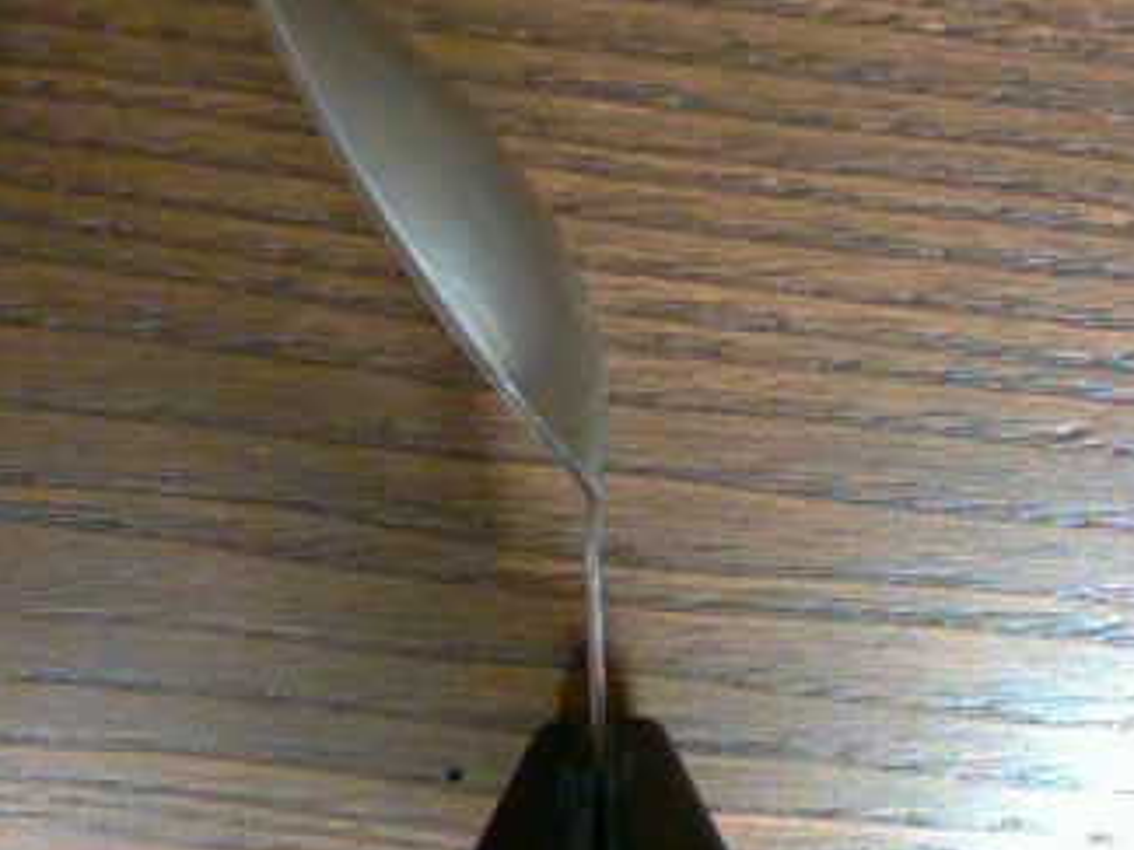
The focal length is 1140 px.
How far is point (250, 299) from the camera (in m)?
0.09
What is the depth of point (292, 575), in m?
0.09
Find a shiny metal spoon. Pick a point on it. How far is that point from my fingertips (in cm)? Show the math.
Where the fingertips would meet: pixel (601, 779), depth ≈ 9.5 cm
Shiny metal spoon: pixel (449, 197), depth ≈ 8.3 cm
Forward = object depth - fingertip depth = 8.3 - 9.5 = -1.2 cm
Right of the fingertips ≈ -1.1 cm
Down from the fingertips ≈ -4.7 cm
Distance = sqrt(forward^2 + right^2 + down^2) = sqrt((-1.2)^2 + (-1.1)^2 + (-4.7)^2) = 5.0 cm
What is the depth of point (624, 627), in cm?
9.5
